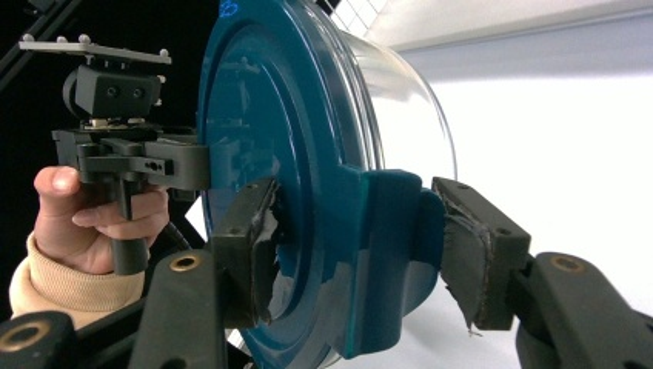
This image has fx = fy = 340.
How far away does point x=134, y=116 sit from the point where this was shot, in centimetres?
Point x=134, y=116 has a depth from the camera of 24.6 centimetres.
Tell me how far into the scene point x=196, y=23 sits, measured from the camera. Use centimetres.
From where the picture was taken, point x=196, y=23 is about 106.1 centimetres away.
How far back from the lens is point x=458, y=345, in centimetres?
Looking through the camera, point x=458, y=345 is about 17.6 centimetres away.
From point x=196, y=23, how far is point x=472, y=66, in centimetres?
Straight-line distance, point x=196, y=23 to point x=472, y=66: 103.0 centimetres.
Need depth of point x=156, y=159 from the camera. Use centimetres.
The camera is separated from point x=156, y=159 by 18.2 centimetres.
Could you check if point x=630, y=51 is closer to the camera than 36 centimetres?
Yes.
